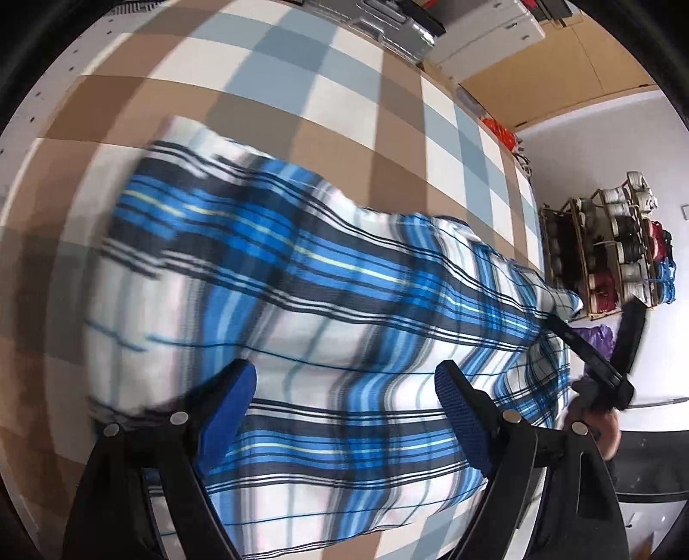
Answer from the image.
Given 0.7 m, is the point at (524, 101) nearer the camera than that?
A. Yes
B. No
B
What distance is the point at (541, 139) from the camera at?
A. 1.342 m
B. 2.195 m
A
Can you tell how far the point at (550, 247) is from the camera?
A. 0.533 m
B. 1.145 m
C. 2.461 m
B
What's the distance to the point at (536, 116) from the camera position?
A. 0.621 m
B. 1.220 m
C. 0.316 m
B
Compare the point at (543, 125) with the point at (566, 232): which one is closer to the camera?
A. the point at (566, 232)
B. the point at (543, 125)
A
Report the point-to-point distance between the point at (543, 125) and the point at (566, 232).
A. 4.938 m
B. 1.714 m
C. 1.010 m
D. 2.909 m
C
